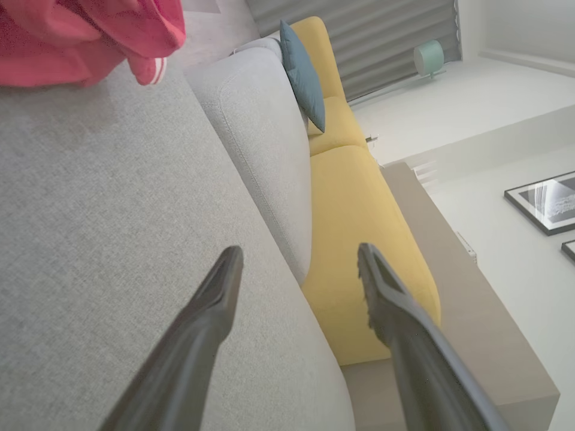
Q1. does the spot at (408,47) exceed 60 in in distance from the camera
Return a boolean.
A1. True

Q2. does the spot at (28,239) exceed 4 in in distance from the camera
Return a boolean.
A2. True

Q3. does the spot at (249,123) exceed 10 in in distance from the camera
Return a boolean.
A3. True

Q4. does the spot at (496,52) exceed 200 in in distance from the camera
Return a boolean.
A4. False

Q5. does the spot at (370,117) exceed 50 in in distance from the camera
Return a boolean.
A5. True

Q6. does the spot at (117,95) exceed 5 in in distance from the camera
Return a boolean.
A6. True

